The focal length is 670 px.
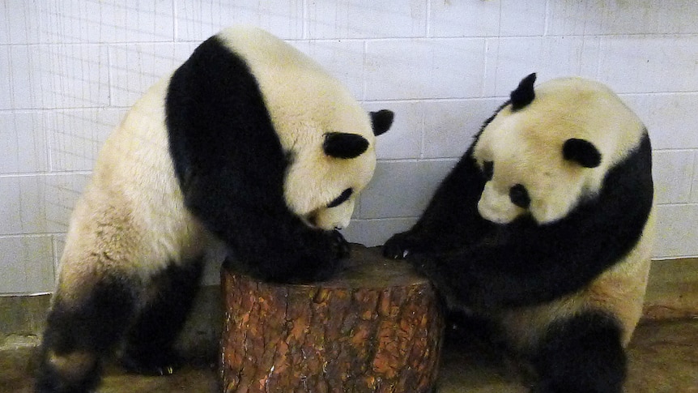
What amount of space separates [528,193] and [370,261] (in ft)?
2.55

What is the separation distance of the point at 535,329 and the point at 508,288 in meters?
0.41

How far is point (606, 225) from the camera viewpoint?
9.08ft

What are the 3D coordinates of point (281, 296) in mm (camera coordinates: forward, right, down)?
(2688, -273, 405)

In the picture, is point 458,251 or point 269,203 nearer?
point 269,203

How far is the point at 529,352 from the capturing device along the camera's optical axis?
10.6 feet

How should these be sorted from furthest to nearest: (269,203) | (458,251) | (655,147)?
(655,147)
(458,251)
(269,203)

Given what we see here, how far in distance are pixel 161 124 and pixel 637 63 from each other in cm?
255

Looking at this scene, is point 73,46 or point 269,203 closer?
point 269,203

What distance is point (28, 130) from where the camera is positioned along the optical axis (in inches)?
129

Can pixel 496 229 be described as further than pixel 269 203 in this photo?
Yes

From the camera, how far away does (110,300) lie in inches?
111

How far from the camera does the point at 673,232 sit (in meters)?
3.92

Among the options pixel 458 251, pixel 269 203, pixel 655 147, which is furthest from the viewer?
pixel 655 147

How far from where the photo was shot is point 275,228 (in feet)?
8.66

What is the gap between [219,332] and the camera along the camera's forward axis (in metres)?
3.30

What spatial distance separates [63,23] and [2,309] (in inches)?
60.1

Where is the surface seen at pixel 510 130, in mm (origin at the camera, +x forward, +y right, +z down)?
(2775, 674, -277)

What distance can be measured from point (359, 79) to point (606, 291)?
157 centimetres

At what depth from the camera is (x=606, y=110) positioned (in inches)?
108

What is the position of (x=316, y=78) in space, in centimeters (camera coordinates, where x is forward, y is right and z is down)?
(271, -13, -48)

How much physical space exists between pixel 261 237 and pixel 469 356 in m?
1.59

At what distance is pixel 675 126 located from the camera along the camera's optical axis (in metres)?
3.76
